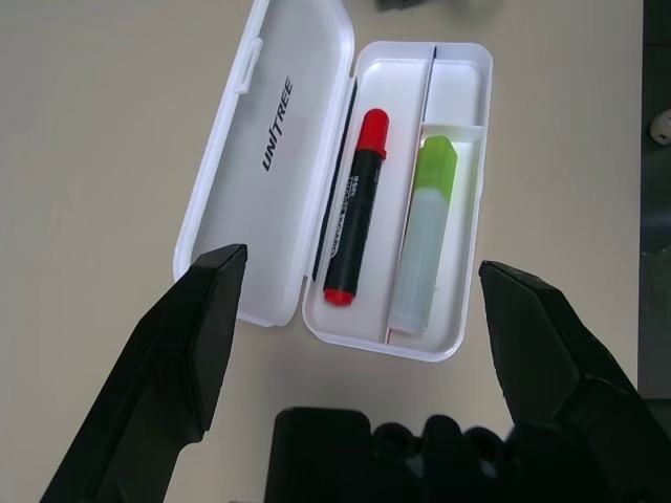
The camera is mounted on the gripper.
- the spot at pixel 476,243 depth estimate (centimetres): 22.8
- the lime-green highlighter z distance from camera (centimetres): 22.2
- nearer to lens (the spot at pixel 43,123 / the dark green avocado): Dark green avocado not found.
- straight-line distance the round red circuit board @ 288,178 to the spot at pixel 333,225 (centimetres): Can't see any round red circuit board.
